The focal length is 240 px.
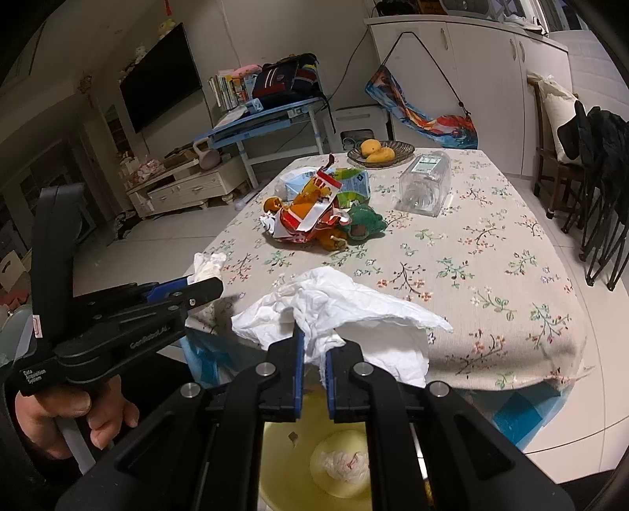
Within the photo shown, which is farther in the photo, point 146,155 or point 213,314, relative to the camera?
point 146,155

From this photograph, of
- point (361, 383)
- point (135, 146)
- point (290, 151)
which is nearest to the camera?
point (361, 383)

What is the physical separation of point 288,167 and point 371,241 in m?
0.389

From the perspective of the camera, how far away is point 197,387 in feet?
0.213

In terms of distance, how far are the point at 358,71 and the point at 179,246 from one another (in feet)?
5.320

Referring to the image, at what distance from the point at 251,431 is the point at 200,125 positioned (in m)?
2.288

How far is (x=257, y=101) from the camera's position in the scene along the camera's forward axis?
101.2cm

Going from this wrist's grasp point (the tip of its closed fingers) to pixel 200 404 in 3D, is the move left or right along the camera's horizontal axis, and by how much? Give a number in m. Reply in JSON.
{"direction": "left", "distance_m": 0.036}

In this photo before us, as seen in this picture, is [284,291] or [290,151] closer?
[284,291]

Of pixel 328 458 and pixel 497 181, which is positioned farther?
pixel 328 458

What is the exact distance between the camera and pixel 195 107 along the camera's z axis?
157.8 centimetres

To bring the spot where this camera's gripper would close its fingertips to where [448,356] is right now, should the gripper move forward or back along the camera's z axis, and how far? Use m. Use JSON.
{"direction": "forward", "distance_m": 0.030}

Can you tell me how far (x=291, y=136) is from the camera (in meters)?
1.498

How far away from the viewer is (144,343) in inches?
3.90

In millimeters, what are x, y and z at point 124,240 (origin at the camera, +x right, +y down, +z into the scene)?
(-2144, -267, 2110)

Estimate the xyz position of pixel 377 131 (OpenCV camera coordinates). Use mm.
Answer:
(350, -728, 1161)

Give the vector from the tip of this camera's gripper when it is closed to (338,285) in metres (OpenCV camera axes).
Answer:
(0.013, -0.024, 0.010)

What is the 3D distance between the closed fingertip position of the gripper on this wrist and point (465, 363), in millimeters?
134

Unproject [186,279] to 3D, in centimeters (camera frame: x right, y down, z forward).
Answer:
(-11.2, 1.3, 19.1)

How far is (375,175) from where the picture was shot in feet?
1.406

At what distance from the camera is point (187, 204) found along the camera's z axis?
6.101 ft

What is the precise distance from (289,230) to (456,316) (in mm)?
199

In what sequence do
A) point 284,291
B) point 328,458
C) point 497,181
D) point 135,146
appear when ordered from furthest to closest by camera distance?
point 135,146 → point 328,458 → point 497,181 → point 284,291

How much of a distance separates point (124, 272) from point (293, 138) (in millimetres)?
1673

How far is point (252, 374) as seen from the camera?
2.91 inches

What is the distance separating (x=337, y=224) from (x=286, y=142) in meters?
1.507

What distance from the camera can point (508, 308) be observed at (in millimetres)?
153
